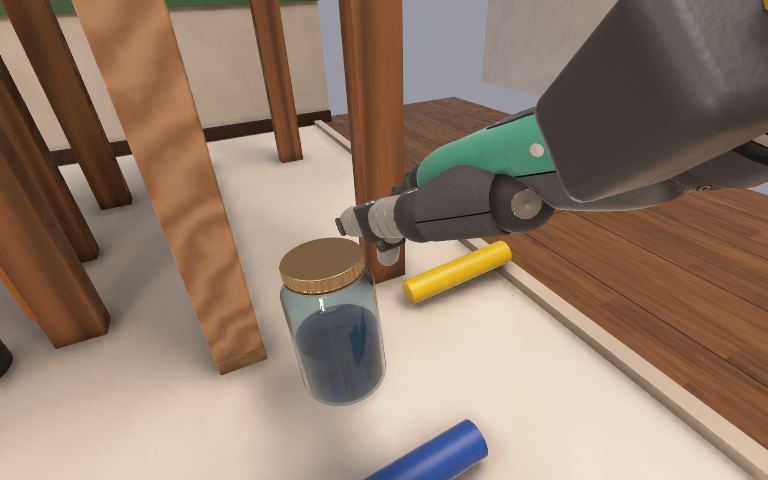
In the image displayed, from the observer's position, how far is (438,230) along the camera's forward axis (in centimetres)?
19.0

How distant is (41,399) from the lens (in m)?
0.44

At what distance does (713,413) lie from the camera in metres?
0.38

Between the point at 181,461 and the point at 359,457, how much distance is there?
17.3cm

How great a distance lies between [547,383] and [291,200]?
62.7 centimetres

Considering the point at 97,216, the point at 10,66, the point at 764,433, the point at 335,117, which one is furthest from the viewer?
the point at 335,117

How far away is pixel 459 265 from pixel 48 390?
0.53 m

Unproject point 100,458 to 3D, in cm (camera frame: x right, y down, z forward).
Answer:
(-28.0, 21.5, 38.1)

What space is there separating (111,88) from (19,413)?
15.35 inches

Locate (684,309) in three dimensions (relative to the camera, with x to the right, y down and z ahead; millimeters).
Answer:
(1259, 291, 1619)

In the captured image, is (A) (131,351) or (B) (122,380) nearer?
(B) (122,380)

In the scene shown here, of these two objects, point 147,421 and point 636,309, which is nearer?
point 147,421

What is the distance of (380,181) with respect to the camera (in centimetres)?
51.3

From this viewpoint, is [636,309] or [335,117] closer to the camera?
[636,309]

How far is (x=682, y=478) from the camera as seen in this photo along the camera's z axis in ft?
1.13

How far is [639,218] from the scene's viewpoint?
7.436ft

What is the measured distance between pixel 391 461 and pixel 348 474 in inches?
1.64

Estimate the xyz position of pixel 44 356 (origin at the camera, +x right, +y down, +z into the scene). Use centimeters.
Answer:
(-43.6, 15.0, 49.7)

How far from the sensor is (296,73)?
13.034ft

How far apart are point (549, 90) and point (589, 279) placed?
200.0 centimetres

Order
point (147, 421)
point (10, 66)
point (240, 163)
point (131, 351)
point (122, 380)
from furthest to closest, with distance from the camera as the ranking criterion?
1. point (10, 66)
2. point (240, 163)
3. point (131, 351)
4. point (122, 380)
5. point (147, 421)

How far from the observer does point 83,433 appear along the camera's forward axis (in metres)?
0.40

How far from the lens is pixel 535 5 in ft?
15.37
